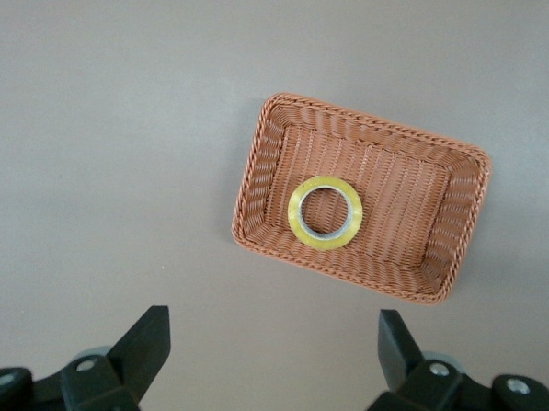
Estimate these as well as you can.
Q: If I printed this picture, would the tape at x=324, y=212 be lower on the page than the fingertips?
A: no
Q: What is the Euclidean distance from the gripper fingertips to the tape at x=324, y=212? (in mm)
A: around 438 millimeters
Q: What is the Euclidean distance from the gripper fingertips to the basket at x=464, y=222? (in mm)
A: around 427 millimeters
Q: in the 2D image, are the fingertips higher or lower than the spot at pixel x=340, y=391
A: higher
